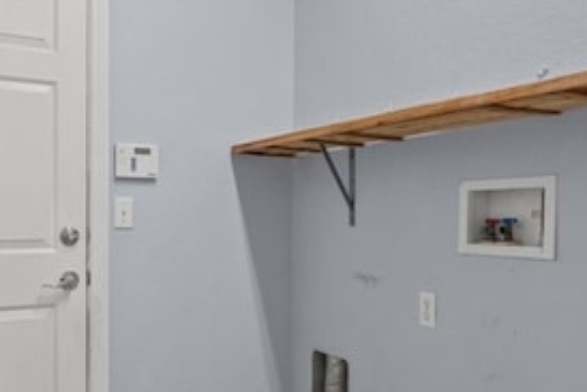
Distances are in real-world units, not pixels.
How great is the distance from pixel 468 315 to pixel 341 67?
41.9 inches

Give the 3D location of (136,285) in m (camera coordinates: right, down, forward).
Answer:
(-0.58, 0.33, 2.40)

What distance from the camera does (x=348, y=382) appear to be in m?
2.47

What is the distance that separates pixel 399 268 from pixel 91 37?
1329 millimetres

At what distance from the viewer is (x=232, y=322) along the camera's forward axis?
103 inches

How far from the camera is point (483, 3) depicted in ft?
6.41

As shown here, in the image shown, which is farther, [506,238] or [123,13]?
[123,13]

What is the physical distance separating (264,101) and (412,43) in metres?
0.74

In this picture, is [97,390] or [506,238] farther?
[97,390]

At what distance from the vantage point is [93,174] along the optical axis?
2.31 metres

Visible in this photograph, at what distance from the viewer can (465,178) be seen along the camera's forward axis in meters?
1.98

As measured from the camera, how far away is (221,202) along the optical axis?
260 cm

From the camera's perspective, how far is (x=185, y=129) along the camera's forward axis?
253cm

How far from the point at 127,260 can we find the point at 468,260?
1.19m

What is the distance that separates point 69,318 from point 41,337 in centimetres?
11

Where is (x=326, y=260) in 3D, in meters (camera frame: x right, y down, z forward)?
(0.13, 0.25, 2.56)

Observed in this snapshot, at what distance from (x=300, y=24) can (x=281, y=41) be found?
10 cm

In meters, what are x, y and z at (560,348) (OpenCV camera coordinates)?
(0.67, 0.39, 1.69)

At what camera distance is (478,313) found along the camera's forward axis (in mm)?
1922

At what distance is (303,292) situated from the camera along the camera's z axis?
270 cm

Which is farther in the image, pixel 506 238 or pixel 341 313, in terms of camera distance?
pixel 341 313
